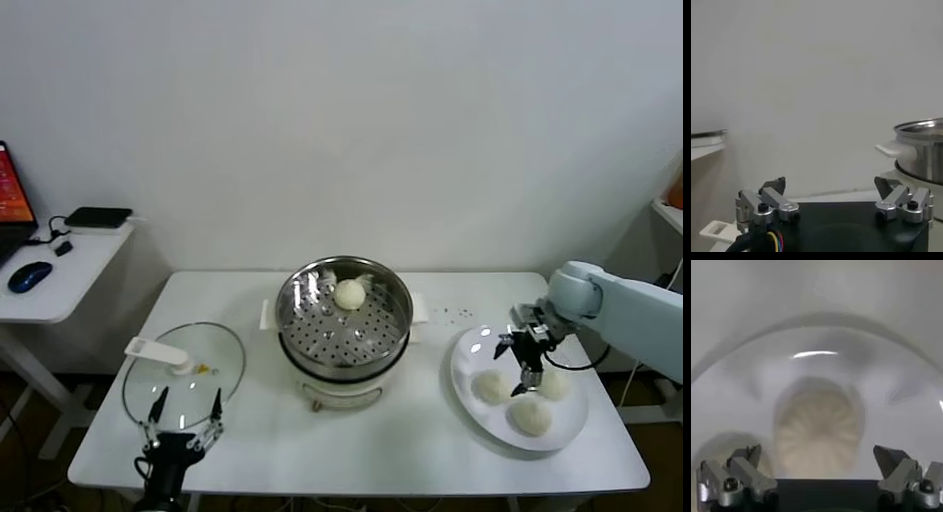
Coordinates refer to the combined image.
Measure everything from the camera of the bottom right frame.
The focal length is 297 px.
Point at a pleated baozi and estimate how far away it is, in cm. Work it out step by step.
Pixel: (819, 426)
Edges: (775, 433), (861, 433)
Span in the image = 861 − 775 = 86 px
True span ≈ 8.3 cm
Distance from the camera = focal length × true span / span in the image = 297 × 8.3 / 86 = 28.7 cm
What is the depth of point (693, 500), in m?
0.277
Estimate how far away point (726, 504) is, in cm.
14.1
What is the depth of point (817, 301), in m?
0.305
